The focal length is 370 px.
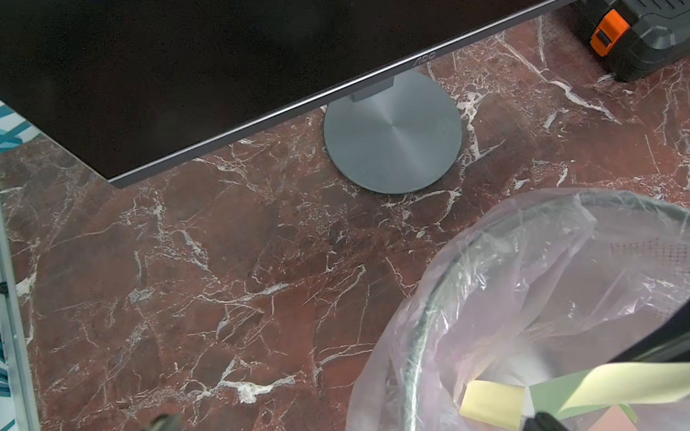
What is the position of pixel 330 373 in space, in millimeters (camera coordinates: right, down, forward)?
(-17, 172, 428)

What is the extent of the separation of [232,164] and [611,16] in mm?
579

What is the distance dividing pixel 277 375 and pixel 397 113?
0.366 metres

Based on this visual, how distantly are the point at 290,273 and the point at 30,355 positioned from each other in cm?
32.5

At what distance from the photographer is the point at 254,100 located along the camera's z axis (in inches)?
12.36

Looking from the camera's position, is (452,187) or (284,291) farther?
(452,187)

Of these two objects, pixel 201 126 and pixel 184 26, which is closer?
pixel 184 26

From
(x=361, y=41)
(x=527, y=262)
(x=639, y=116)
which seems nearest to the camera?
(x=527, y=262)

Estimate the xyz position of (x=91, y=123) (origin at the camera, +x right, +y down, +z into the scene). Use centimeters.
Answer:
(-18.0, -6.1, 26.4)

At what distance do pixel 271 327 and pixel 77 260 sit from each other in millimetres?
276

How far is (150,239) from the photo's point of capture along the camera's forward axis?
1.628ft

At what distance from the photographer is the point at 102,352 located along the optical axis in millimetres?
447

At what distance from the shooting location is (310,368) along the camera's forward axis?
43.1 cm

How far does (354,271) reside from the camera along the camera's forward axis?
0.470m

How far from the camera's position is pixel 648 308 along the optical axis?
246 millimetres

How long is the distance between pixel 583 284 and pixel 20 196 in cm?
68.3

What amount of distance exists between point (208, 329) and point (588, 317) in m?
0.396

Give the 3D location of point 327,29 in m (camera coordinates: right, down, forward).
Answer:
(-0.013, -0.133, 0.283)

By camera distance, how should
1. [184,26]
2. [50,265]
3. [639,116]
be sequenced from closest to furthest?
[184,26]
[50,265]
[639,116]

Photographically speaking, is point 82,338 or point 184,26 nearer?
point 184,26

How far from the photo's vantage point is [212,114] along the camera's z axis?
308mm

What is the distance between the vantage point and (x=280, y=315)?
0.454 meters

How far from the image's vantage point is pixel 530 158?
51.8 centimetres
